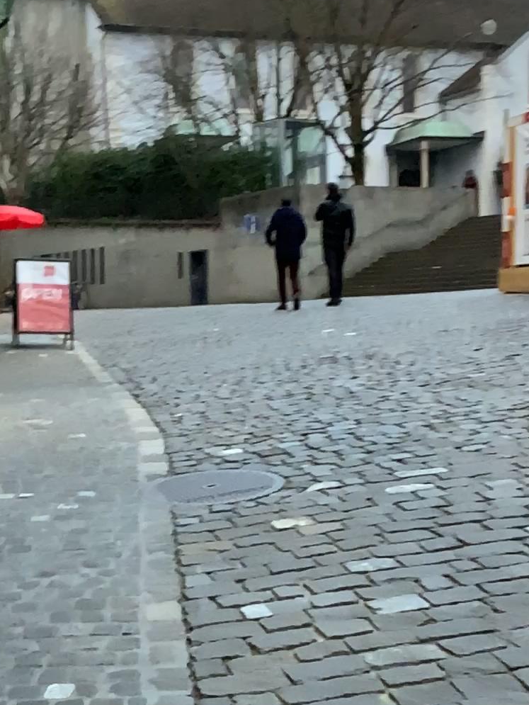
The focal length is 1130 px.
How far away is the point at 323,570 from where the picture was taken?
4070 millimetres

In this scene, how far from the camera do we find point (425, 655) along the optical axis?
324 cm

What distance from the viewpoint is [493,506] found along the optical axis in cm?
479

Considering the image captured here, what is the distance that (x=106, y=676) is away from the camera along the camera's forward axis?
124 inches
